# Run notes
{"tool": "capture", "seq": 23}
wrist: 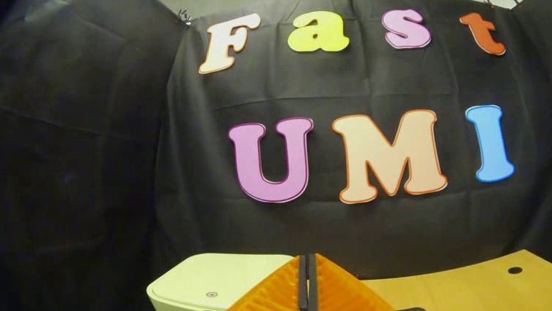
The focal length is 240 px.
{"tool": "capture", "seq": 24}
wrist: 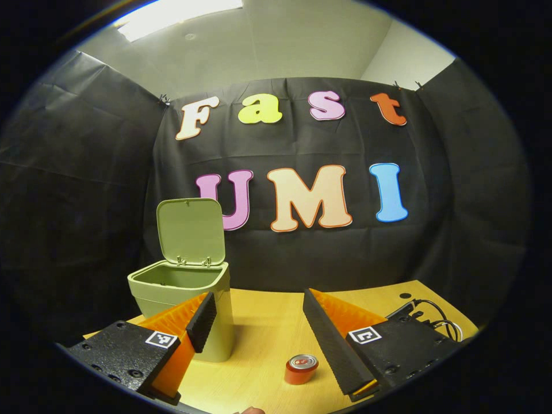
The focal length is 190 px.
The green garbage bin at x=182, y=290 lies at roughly 23.8 cm from the camera.
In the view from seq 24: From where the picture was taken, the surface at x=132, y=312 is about 56.8 cm away.
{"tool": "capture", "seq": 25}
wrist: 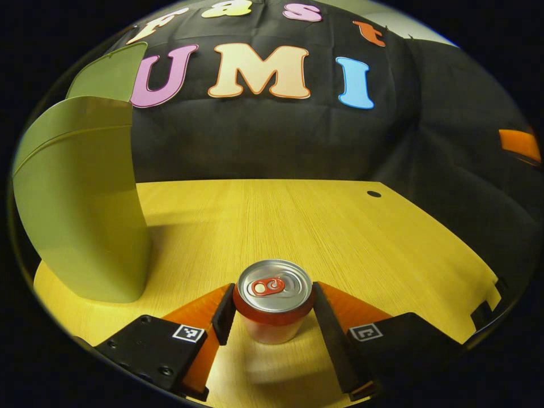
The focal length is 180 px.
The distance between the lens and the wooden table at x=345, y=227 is 36.1 cm.
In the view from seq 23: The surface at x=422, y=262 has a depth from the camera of 56.6 cm.
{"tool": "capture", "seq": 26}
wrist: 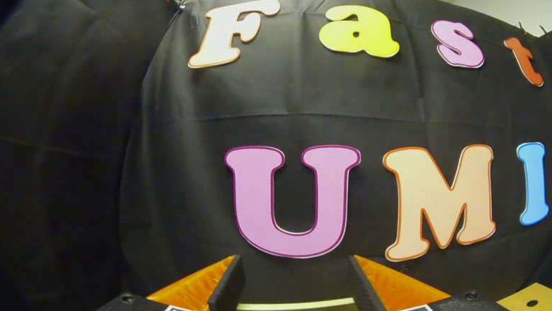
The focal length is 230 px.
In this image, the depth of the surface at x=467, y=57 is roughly 43.1 cm.
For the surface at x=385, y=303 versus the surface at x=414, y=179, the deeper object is the surface at x=414, y=179.
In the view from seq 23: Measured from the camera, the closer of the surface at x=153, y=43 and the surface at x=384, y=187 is the surface at x=384, y=187.
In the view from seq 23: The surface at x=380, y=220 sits 62.1 cm from the camera.
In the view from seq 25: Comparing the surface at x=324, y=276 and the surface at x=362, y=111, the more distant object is the surface at x=362, y=111.
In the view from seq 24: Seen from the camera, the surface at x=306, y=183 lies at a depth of 74.3 cm.
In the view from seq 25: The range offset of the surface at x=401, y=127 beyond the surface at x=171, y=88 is 10.4 cm.
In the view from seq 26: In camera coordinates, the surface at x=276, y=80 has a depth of 52.0 cm.
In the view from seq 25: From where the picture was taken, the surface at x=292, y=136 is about 57.5 cm away.
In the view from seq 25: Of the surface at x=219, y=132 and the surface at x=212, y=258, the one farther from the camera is the surface at x=219, y=132.
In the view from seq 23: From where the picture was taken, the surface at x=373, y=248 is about 62.7 cm away.
